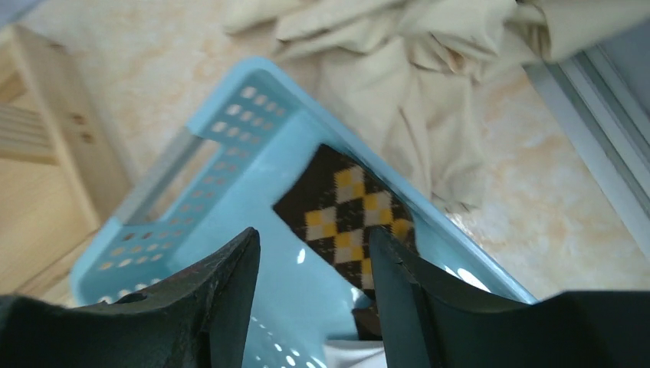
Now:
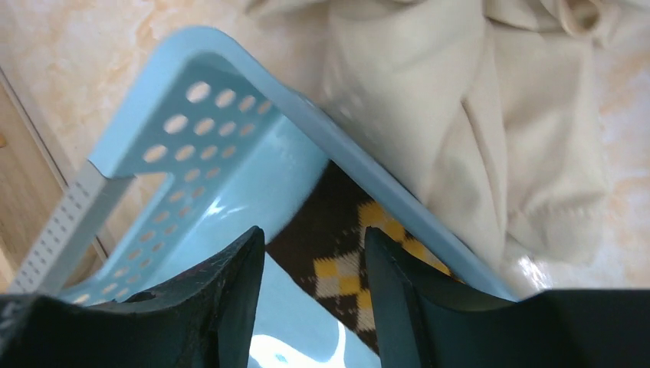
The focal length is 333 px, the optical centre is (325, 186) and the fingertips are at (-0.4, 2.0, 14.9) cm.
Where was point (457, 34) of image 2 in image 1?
[395, 69]
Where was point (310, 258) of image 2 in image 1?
[303, 212]
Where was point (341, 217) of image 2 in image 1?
[323, 181]
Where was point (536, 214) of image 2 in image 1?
[449, 180]
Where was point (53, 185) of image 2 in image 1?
[117, 173]
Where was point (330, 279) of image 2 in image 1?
[316, 226]
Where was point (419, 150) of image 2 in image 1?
[375, 136]
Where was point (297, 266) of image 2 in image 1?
[294, 219]
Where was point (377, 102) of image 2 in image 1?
[349, 107]
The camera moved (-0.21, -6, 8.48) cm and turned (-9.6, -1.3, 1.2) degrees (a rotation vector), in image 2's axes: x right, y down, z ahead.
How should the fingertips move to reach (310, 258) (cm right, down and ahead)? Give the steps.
Same point in image 1: (303, 212)
Lens distortion: small
Without the rotation = (303, 212) rotated by (9.6, 1.3, -1.2) degrees = (311, 156)
Disparity in y = 156 - 258 = -102 px
Pixels from centre = 156 - 186 = -30 px
Depth = (focal length · move down - pixels from centre · move ahead) / disparity = (333 · (-6) - (-30) · 8.48) / (-102) = (-1998 - (-254.4)) / (-102) = -1743.6 / (-102) = 17.1 cm
Right of the camera = (x - centre x) · depth / focal length = (310 - 325) · 17.1 / 333 = -0.8 cm
Down from the camera = (y - centre y) · depth / focal length = (258 - 186) · 17.1 / 333 = 3.7 cm
From the fingertips = (right, down, depth) - fingertips = (-0.8, 3.7, 17.1) - (-0.4, 2.0, 14.9) = (-0.4, 1.7, 2.2) cm
If I closed now, would that point be between the fingertips? no
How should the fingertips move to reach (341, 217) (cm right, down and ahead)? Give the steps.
Same point in image 1: (323, 181)
Lens distortion: small
Without the rotation = (323, 181) rotated by (9.6, 1.3, -1.2) degrees = (330, 124)
Disparity in y = 124 - 217 = -93 px
Pixels from centre = 124 - 186 = -62 px
Depth = (focal length · move down - pixels from centre · move ahead) / disparity = (333 · (-6) - (-62) · 8.48) / (-93) = (-1998 - (-525.76)) / (-93) = -1472.24 / (-93) = 15.8 cm
Right of the camera = (x - centre x) · depth / focal length = (341 - 325) · 15.8 / 333 = 0.8 cm
Down from the camera = (y - centre y) · depth / focal length = (217 - 186) · 15.8 / 333 = 1.5 cm
From the fingertips = (right, down, depth) - fingertips = (0.8, 1.5, 15.8) - (-0.4, 2.0, 14.9) = (1.2, -0.5, 0.9) cm
If I closed now, would that point be between the fingertips? maybe
